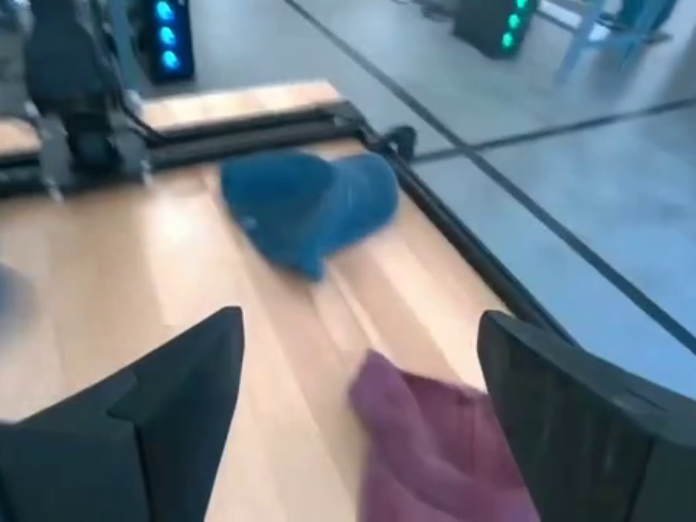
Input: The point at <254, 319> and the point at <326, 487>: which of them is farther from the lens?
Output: point at <254, 319>
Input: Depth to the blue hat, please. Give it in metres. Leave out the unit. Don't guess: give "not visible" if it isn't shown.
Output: 0.519
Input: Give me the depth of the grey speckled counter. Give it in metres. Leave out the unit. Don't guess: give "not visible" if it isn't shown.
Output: not visible
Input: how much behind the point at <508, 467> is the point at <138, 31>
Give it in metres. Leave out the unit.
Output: 2.052
